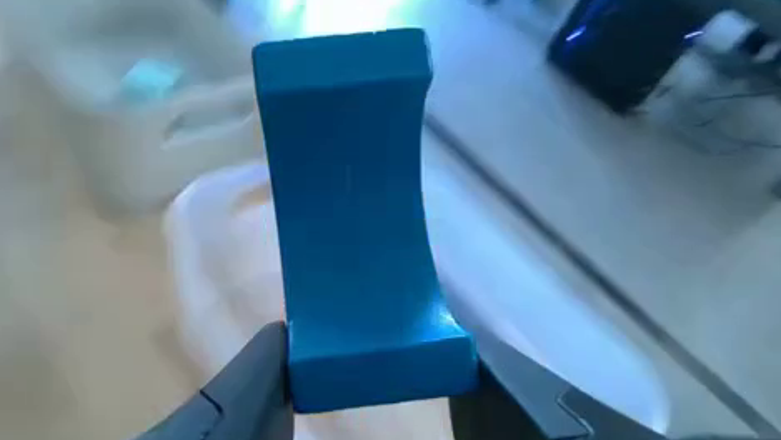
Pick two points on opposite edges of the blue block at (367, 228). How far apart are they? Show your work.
Real size ≈ 6.0 cm
Edge pixels: (345, 36), (387, 402)
Size in the image = √((387 - 345)² + (402 - 36)²) = 368 px
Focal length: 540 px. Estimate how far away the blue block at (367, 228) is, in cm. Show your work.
Distance = focal length × real size / size in the image = 540 × 6.0 / 368 = 8.8 cm
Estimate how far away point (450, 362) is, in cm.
8.5
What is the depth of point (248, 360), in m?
0.09
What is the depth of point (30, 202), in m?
0.31
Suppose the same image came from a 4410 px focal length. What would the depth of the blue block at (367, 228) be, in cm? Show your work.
Distance = focal length × real size / size in the image = 4410 × 6.0 / 368 = 71.9 cm
